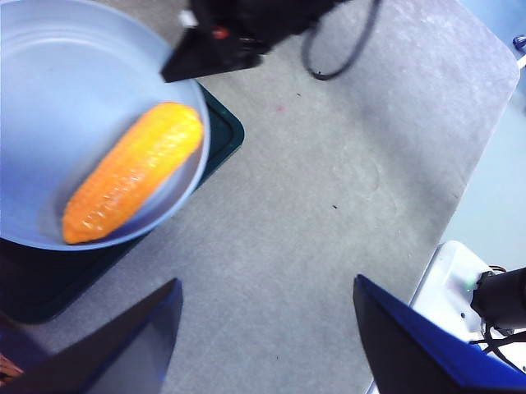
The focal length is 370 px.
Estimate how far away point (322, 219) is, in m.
0.41
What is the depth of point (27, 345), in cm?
27.8
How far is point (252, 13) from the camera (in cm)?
25.6
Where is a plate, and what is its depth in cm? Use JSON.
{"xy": [80, 65], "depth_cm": 30.3}
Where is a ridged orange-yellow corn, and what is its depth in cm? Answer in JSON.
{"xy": [165, 135], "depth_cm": 29.6}
